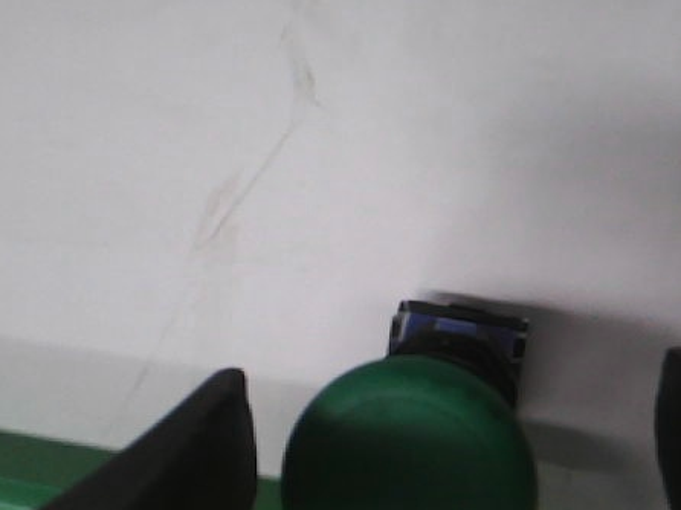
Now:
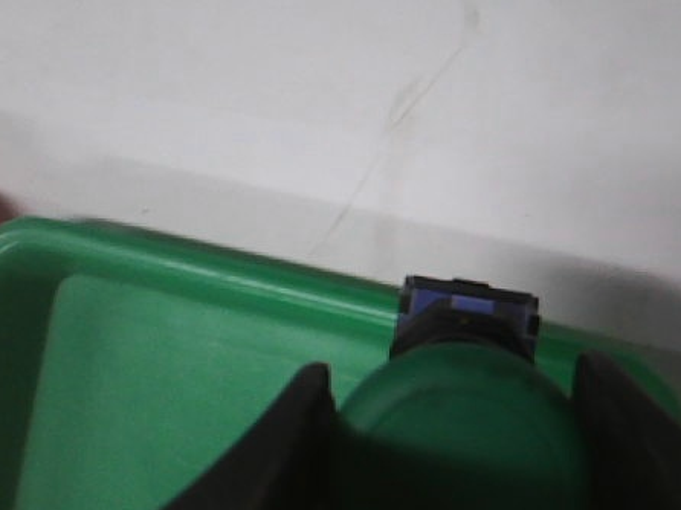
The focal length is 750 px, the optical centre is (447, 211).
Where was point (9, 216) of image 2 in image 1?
out of view
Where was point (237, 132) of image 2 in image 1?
out of view
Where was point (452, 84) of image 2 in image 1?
[285, 178]
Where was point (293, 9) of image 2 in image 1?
[60, 88]
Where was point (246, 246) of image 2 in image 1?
[16, 426]
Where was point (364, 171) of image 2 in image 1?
[171, 309]
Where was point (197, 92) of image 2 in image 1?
out of view
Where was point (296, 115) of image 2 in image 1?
[73, 235]
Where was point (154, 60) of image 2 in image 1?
out of view
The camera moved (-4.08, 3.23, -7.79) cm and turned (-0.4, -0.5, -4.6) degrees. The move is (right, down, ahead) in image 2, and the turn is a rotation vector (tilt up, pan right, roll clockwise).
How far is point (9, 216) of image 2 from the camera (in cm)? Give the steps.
Match in image 1: out of view, so can't triangulate
Depth by eye ≈ 28.8 cm
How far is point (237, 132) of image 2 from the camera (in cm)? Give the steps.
Match in image 1: out of view, so can't triangulate
Depth by eye ≈ 27.9 cm
